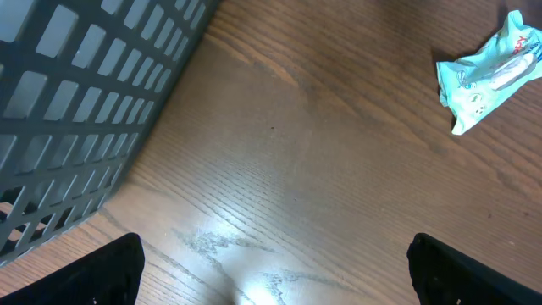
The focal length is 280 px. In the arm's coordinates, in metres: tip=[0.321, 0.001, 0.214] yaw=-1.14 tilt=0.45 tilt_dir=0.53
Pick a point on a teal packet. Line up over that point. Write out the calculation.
Teal packet: at (480, 80)
Where the gripper would land: (280, 181)
Gap right in the image ≈ 0.194 m
Gap up in the image ≈ 0.107 m
Image right, in the arm's axes = (cos(yaw), sin(yaw)) = (cos(-1.14), sin(-1.14)) = (0.418, -0.909)
Image up, in the arm's axes = (-sin(yaw), cos(yaw)) = (0.909, 0.418)
Move = gap right × image right + gap up × image up = 0.194 × (0.418, -0.909) + 0.107 × (0.909, 0.418) = (0.178, -0.132) m
Target = tip + move = (0.321, 0.001) + (0.178, -0.132) = (0.499, -0.131) m
Distance to move = √(0.178² + (-0.132)²) = 0.222 m
Already lined up (within 0.02 m)? 0.222 ≥ 0.02, so no
